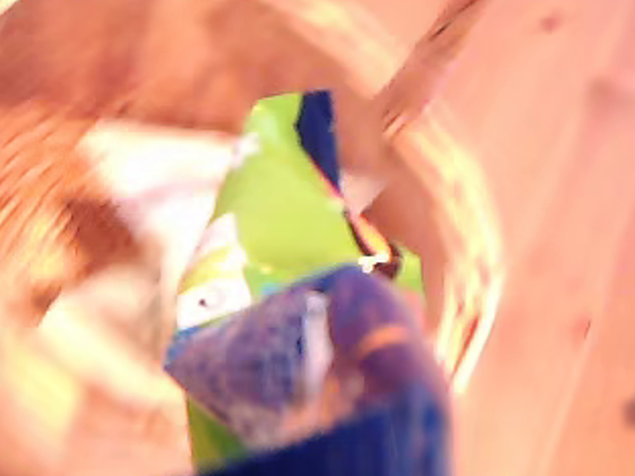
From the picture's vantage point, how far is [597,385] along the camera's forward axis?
43.0 centimetres

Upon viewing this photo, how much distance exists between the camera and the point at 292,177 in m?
0.149

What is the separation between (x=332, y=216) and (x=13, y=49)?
223 millimetres

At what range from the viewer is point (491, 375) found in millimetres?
418

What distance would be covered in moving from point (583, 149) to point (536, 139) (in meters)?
0.027

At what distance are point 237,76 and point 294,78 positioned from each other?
25 mm

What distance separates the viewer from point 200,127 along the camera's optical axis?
0.374 m

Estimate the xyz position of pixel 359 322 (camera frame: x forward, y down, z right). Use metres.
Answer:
(0.095, 0.009, 0.004)

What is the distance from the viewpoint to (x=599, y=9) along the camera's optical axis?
1.852ft

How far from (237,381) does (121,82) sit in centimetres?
27.0

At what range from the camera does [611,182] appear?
1.631 ft

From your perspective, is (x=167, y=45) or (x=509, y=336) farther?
(x=509, y=336)

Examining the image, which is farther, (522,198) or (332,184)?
(522,198)

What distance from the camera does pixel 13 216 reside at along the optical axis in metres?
0.355

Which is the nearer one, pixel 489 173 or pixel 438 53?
pixel 438 53

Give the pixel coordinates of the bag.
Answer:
(290,298)

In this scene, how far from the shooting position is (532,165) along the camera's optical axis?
0.488 metres

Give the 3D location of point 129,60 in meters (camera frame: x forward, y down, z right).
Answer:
(0.347, -0.066, -0.070)
